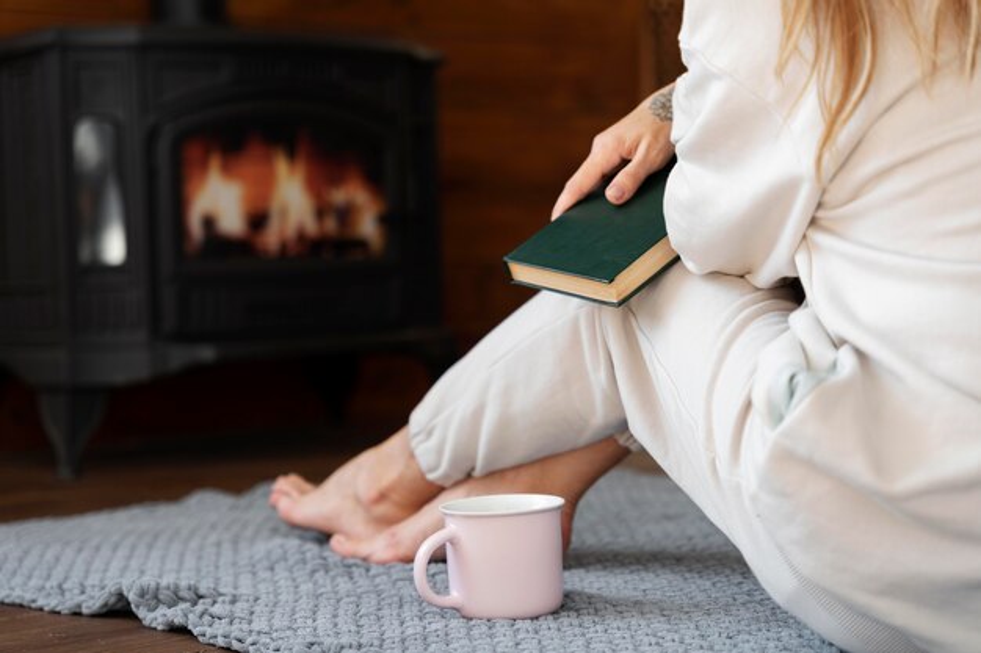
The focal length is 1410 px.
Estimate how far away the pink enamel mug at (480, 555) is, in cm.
123.4
